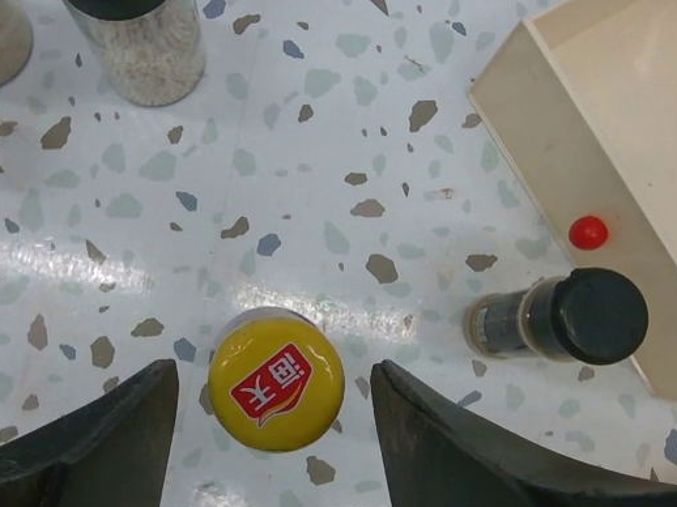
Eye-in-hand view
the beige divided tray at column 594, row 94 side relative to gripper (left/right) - Right.
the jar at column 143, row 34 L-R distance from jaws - Left by 6.4 centimeters.
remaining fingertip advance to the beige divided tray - 23.1 centimeters.
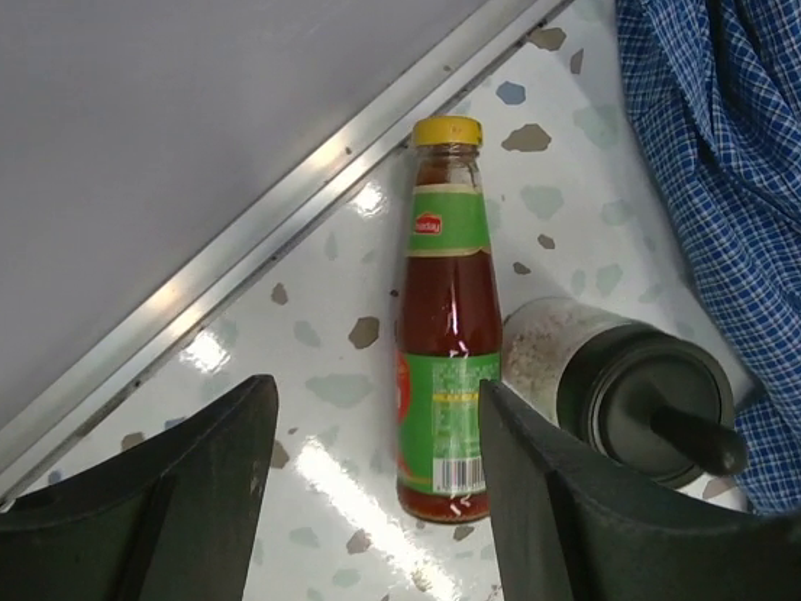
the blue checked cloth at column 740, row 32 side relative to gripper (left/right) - Right.
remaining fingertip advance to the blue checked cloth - 17.5 centimeters.
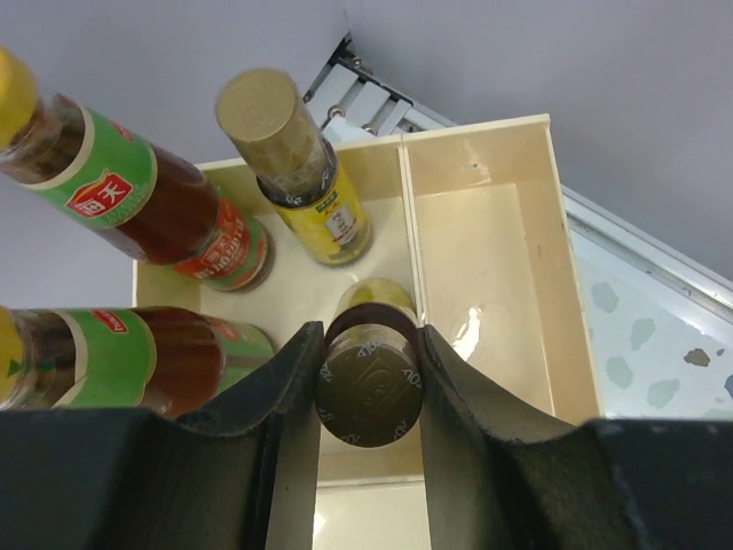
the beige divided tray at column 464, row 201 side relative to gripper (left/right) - Right.
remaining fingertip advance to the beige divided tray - 14.9 centimeters.
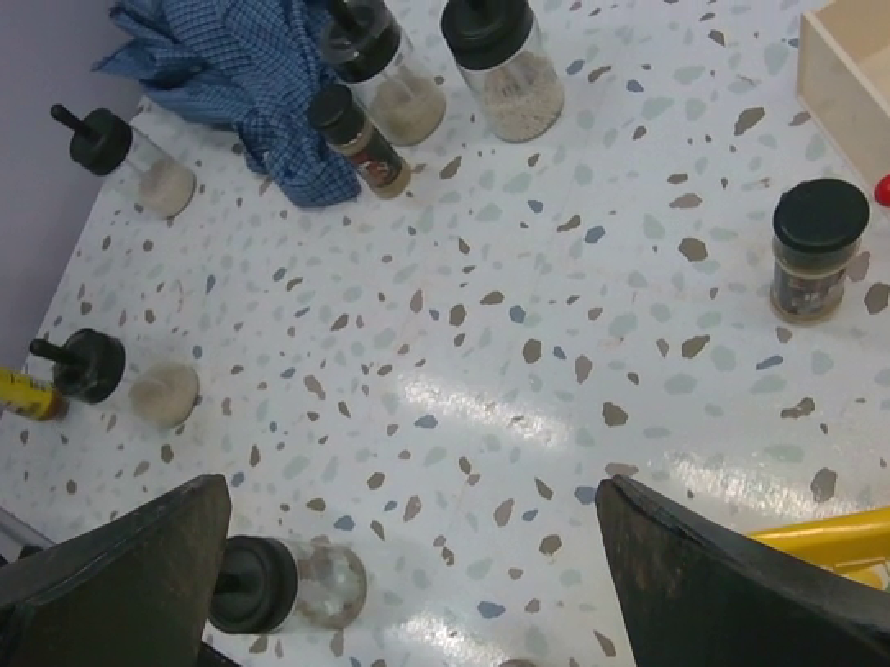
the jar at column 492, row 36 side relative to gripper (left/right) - Right.
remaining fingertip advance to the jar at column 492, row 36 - 38.7 centimeters.
